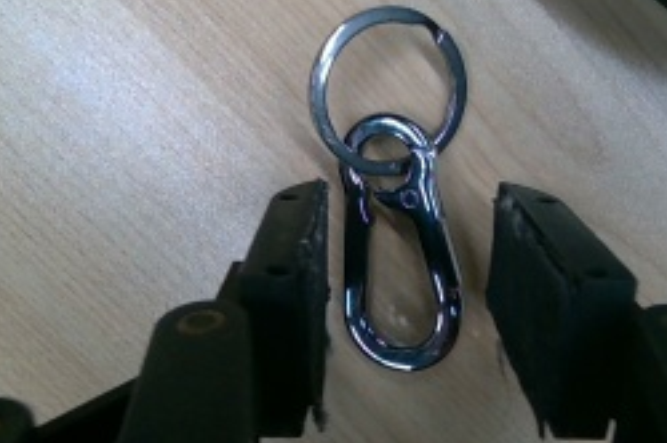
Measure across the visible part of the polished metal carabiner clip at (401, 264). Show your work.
Physical span ≈ 5.0 cm
Opposite edges: (396, 115), (405, 368)
Apparent span = √((405 - 396)² + (368 - 115)²) = 253 px
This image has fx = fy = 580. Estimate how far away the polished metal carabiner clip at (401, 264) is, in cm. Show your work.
Distance from the camera = focal length · physical span / apparent span = 580 · 5.0 / 253 = 11.5 cm
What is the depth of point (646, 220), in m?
0.113
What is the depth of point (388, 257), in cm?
11.7
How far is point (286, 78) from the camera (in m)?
0.113
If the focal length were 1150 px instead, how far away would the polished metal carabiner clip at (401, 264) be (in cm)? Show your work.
Distance from the camera = focal length · physical span / apparent span = 1150 · 5.0 / 253 = 22.7 cm
